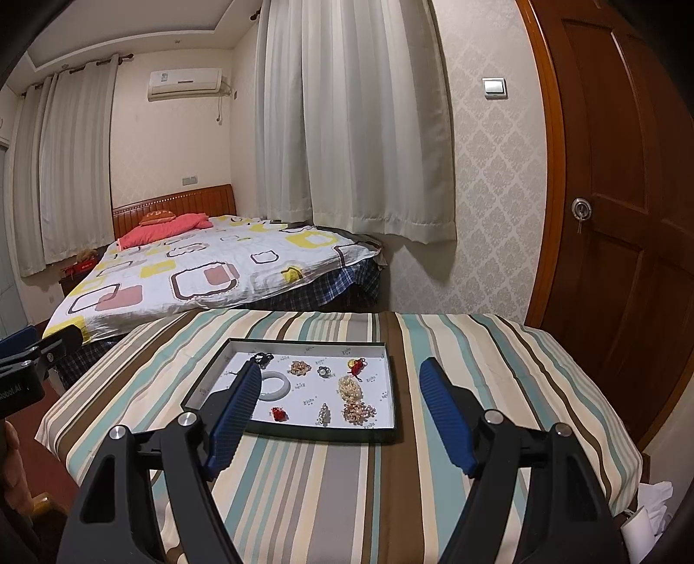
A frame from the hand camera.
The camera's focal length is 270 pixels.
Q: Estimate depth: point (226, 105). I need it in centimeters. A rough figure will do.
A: Depth: 223 cm.
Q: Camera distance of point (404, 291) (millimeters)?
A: Approximately 1221 mm.
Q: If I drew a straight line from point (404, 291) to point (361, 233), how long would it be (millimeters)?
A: Straight line: 332 mm.
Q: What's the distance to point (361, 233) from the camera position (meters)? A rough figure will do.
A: Estimated at 1.17 m.
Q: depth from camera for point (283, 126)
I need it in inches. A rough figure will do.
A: Its depth is about 53 in.
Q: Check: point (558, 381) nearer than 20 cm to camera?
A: No
